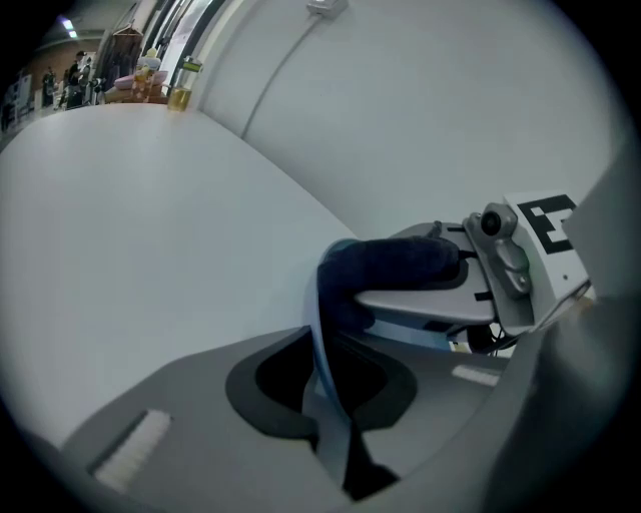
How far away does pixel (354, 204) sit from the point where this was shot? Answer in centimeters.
40.9 centimeters
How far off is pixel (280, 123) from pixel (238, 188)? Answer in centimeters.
30.1 centimeters
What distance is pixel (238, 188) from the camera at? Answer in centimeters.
21.4 centimeters
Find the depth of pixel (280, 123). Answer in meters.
0.350 meters
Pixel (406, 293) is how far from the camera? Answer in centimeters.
9.2 centimeters
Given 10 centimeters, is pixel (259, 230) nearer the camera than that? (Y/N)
N
